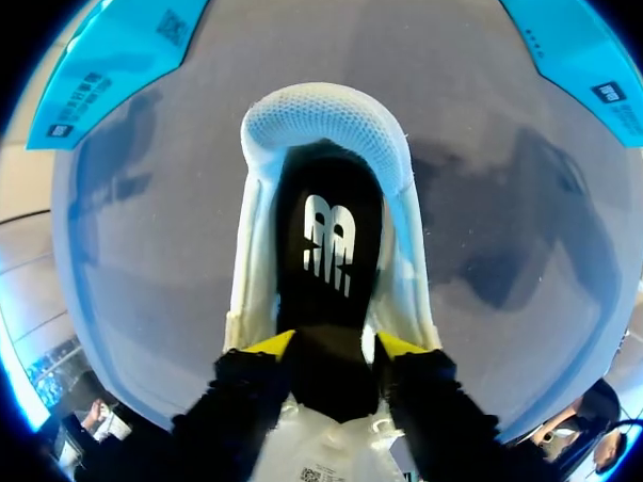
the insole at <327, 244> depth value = 13.1 cm
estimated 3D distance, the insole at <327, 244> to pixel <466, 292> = 13.2 cm
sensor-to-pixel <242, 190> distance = 16.9 cm
